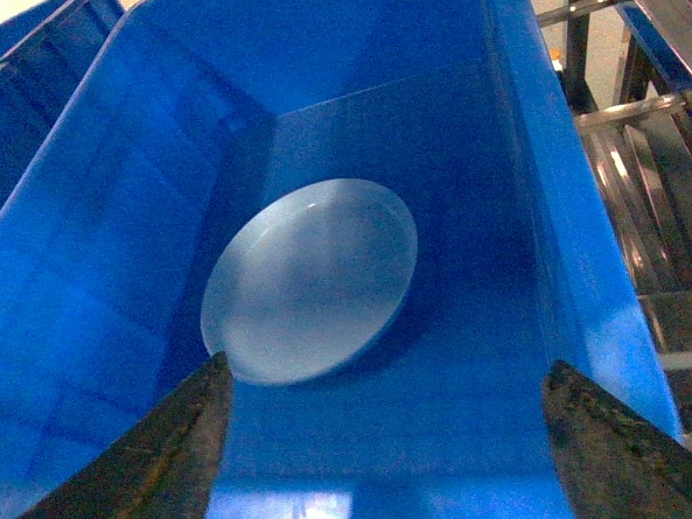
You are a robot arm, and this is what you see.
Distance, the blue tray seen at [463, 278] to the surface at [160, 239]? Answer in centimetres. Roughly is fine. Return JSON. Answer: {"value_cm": 26}
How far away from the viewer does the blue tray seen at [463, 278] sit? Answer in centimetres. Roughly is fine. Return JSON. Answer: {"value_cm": 33}
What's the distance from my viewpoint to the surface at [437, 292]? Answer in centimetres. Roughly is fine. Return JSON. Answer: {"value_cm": 34}
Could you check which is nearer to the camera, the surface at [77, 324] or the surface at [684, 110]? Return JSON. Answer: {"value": "surface at [77, 324]"}
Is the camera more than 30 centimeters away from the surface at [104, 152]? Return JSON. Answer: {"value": true}
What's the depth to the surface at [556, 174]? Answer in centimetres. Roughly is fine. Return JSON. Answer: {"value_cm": 16}
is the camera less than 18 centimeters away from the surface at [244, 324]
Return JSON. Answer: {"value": false}
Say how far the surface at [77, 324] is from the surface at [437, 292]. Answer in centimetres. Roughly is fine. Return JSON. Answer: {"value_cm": 25}
